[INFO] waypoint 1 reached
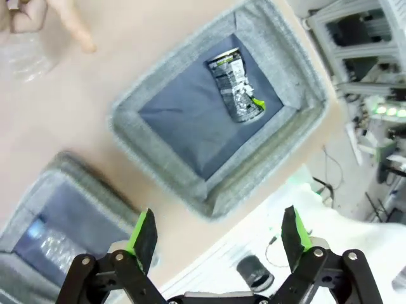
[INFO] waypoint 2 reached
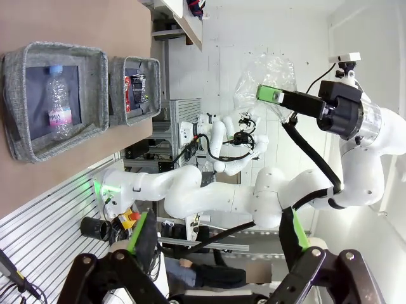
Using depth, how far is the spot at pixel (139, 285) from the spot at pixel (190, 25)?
Roughly 93.8 inches
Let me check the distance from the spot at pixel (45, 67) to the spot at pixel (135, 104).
Roughly 18.5 inches
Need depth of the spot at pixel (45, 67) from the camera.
Roughly 15.7 inches
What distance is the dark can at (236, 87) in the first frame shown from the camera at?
Roughly 12.6 inches
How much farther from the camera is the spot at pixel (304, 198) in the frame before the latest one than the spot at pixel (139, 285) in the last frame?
18.6 inches
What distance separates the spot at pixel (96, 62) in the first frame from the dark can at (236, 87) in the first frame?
Roughly 8.3 inches
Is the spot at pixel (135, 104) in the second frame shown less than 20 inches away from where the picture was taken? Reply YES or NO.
NO
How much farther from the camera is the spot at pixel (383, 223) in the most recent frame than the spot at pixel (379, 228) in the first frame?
53.4 inches
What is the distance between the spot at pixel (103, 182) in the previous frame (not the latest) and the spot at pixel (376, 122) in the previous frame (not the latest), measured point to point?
Roughly 92.4 inches
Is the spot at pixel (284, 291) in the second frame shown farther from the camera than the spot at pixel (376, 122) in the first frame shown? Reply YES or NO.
NO
